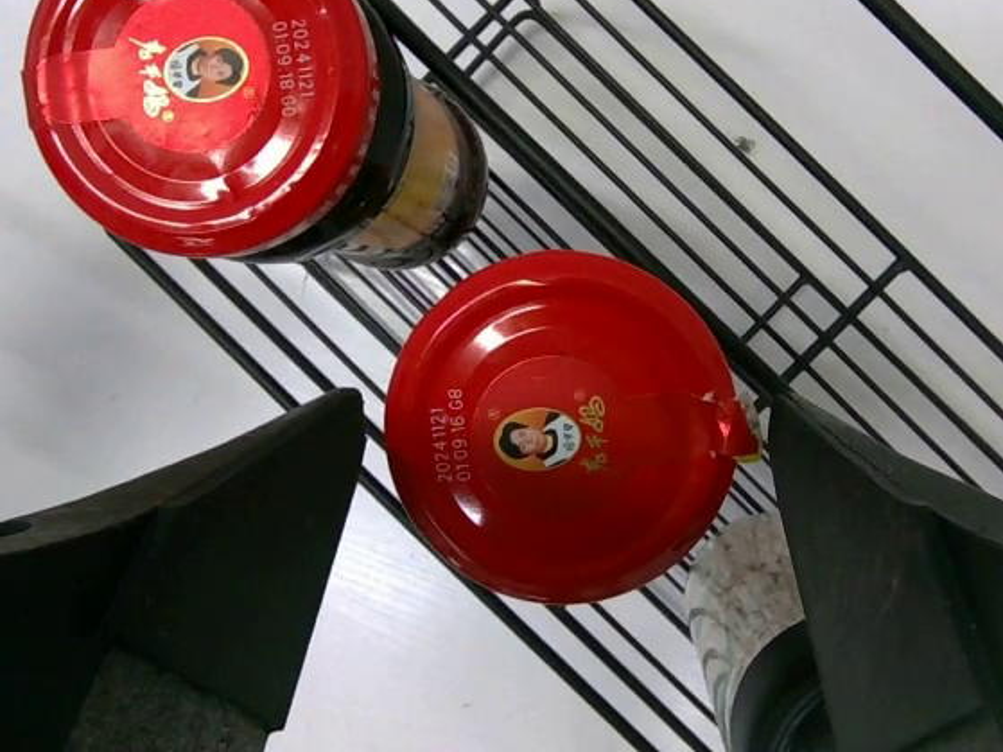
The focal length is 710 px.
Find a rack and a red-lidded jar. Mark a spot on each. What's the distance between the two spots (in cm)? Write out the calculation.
Rack: pixel (819, 304), depth: about 39.9 cm
Red-lidded jar: pixel (225, 106), depth: about 12.8 cm
Offset in the image plane: about 19.9 cm
Depth offset = 39.9 - 12.8 = 27.1 cm
Total distance = sqrt(offset in the image plane^2 + depth offset^2) = sqrt(19.9^2 + 27.1^2) = 33.6 cm
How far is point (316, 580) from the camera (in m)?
0.125
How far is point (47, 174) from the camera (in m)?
0.409
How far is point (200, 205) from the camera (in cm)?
12.8
